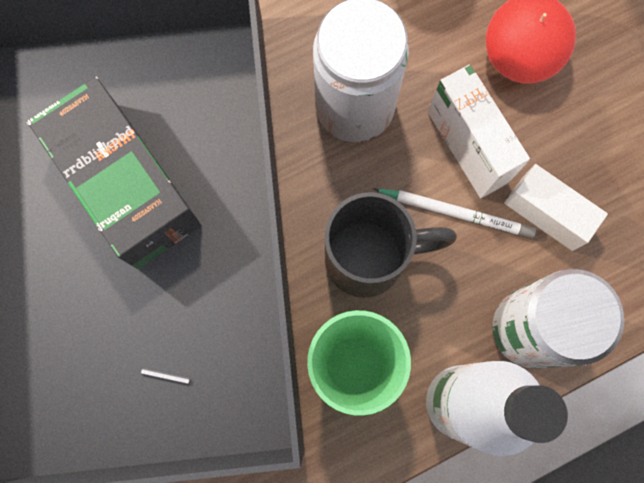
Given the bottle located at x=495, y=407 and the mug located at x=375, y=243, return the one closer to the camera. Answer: Measured from the camera, the closer of the bottle located at x=495, y=407 and the mug located at x=375, y=243 is the bottle.
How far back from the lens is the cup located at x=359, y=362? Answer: The range from the camera to the cup located at x=359, y=362 is 636 mm.
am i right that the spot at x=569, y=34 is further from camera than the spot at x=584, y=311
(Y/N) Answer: Y
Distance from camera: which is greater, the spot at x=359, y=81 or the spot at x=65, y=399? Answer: Seen from the camera, of the spot at x=359, y=81 and the spot at x=65, y=399 the further one is the spot at x=65, y=399.
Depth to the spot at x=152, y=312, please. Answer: Relative to the camera, the spot at x=152, y=312 sits at a depth of 645 mm.
